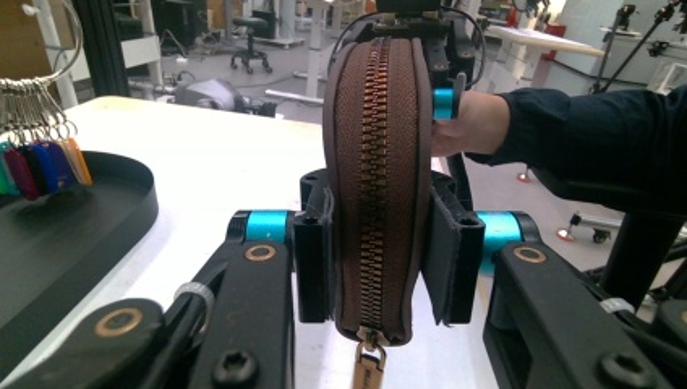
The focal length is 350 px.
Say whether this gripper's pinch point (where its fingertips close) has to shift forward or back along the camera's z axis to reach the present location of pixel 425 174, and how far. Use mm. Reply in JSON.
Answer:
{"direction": "back", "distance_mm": 30}

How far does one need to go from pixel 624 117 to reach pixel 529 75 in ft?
7.735

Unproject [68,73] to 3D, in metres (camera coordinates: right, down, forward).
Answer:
(-1.364, -0.596, 1.736)

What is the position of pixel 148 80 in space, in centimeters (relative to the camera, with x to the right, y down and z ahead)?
(-131.0, -76.3, 235.7)

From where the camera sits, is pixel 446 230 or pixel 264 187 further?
pixel 264 187

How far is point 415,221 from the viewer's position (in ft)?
0.279

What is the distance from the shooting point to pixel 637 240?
36.9cm

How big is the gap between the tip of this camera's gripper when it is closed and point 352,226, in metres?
0.026

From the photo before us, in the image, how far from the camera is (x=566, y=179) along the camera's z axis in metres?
0.347

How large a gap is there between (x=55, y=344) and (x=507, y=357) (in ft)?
0.819

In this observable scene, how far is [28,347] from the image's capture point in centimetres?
19.8

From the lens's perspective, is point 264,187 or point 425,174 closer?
point 425,174

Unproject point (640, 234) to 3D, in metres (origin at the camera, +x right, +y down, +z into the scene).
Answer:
(0.314, 0.043, 0.365)

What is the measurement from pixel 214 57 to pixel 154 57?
4.137 feet

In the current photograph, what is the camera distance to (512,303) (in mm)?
63

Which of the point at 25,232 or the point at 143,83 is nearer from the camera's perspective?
the point at 25,232

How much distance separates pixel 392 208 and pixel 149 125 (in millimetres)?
509

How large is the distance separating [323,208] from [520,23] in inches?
131.76

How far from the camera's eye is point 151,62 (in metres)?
2.363

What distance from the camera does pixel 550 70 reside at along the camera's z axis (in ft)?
10.453

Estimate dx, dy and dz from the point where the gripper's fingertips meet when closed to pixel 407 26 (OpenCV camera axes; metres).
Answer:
(0.030, -0.110, 0.105)

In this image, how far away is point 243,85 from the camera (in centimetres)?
294.0

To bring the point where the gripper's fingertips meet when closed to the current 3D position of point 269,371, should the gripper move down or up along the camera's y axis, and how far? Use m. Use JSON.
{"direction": "down", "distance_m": 0.017}

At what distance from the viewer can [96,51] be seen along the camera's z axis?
109.7 cm

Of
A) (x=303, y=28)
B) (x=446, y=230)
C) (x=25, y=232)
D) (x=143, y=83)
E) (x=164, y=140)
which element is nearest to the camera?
(x=446, y=230)

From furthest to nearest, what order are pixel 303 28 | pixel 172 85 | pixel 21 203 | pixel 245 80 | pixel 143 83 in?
pixel 303 28, pixel 245 80, pixel 172 85, pixel 143 83, pixel 21 203

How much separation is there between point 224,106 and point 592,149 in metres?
1.857
